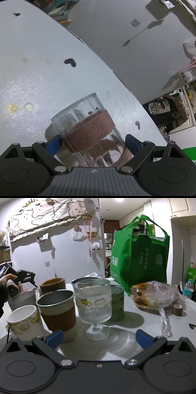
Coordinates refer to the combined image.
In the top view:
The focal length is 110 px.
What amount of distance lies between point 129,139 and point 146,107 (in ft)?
3.517

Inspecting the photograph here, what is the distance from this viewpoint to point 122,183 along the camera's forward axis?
4.4 cm

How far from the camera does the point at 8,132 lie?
112 millimetres

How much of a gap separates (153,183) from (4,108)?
185 millimetres

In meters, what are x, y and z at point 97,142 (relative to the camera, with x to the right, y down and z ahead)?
(0.000, 0.046, 0.110)

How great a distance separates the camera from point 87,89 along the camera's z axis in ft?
0.795

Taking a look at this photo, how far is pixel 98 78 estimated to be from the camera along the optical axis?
0.285 meters

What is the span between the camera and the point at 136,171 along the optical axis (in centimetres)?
5.7

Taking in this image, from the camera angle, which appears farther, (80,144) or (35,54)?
(35,54)

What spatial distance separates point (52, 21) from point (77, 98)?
0.880 ft

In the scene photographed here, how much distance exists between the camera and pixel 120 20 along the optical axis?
0.692 metres

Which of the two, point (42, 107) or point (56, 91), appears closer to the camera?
point (42, 107)

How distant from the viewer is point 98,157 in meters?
0.107

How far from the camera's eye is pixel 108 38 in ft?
2.702

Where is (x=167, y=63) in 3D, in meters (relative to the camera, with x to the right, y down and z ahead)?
(0.559, -0.289, 0.749)

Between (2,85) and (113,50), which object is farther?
(113,50)

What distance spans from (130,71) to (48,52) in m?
0.825
